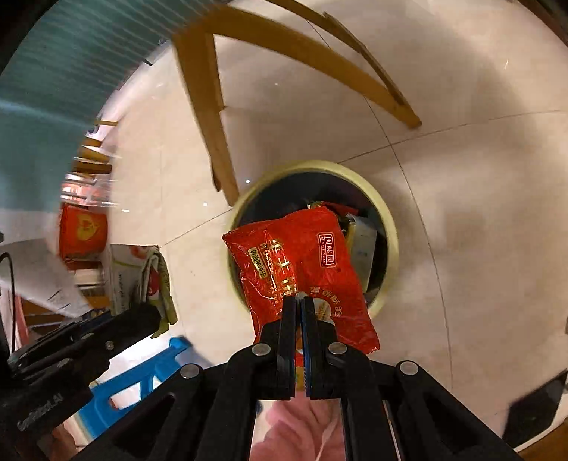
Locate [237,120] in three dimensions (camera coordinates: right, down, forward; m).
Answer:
(-0.160, -0.375, 0.705)

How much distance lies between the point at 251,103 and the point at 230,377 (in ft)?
2.619

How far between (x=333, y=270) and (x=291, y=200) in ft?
1.002

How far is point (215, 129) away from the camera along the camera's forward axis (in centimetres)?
34.7

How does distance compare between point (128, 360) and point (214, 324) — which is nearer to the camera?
point (214, 324)

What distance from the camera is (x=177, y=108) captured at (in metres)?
0.892

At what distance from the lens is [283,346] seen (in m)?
0.080

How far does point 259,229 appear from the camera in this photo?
15.2cm

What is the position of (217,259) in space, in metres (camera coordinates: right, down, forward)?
(-0.207, 0.087, 0.684)

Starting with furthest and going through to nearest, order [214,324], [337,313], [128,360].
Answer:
[128,360] > [214,324] > [337,313]

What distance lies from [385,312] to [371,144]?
41.0 centimetres

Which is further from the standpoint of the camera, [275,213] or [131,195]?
[131,195]

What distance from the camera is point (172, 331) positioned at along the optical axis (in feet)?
2.480

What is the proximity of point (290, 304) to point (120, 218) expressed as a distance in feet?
4.103

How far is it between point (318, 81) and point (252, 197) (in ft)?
1.590

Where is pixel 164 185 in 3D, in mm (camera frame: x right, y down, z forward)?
(-496, -195, 845)

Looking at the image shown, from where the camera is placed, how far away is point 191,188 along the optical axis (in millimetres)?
768

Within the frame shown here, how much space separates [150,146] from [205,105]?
87.8 centimetres

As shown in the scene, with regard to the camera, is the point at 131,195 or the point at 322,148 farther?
the point at 131,195

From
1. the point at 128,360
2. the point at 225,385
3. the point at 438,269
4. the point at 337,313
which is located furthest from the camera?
the point at 128,360

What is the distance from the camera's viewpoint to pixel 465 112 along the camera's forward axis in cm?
40.8

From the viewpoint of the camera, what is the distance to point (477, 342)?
0.350 meters

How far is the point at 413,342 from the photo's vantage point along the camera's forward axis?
1.390ft
